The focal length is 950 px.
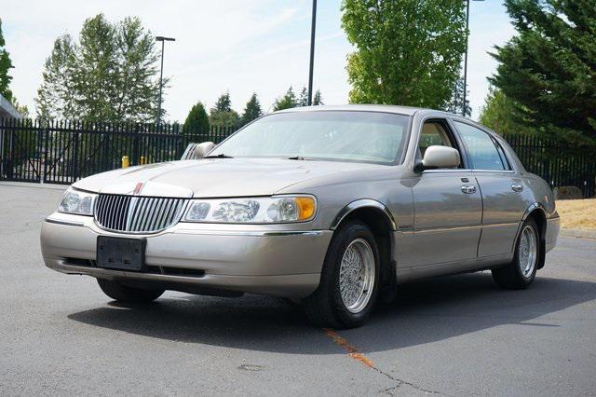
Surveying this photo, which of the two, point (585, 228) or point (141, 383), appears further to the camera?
point (585, 228)

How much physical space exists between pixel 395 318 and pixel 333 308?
41.1 inches

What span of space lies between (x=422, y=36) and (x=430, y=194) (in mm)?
37911

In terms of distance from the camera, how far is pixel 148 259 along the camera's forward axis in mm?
6066

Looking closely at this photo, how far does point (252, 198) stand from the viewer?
6.02m

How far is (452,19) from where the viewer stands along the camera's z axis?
46688mm

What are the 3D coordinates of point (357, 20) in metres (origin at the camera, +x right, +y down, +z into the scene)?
(2.78, -8.40, 44.91)

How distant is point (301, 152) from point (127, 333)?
2.09 m

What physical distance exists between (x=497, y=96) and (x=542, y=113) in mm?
29315

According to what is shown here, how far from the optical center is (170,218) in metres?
6.11

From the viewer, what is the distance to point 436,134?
8266 mm

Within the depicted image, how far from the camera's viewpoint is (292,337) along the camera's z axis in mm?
6332

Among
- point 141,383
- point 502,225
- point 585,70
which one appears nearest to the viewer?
point 141,383

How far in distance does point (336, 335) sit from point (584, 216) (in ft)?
52.1

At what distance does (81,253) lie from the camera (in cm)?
638

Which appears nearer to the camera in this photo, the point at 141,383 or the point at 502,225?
the point at 141,383

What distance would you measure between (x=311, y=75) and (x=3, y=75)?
42.6 metres

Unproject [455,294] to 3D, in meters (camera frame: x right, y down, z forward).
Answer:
(1.48, 0.90, 8.95)

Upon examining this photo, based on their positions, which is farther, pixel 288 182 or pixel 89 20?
pixel 89 20

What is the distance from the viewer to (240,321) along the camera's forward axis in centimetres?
693

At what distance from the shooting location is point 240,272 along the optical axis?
5.91 metres

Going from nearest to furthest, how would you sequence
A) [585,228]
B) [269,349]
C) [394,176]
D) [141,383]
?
[141,383] → [269,349] → [394,176] → [585,228]

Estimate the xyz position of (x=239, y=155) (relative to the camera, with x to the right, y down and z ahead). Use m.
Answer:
(-0.47, -0.35, 7.68)
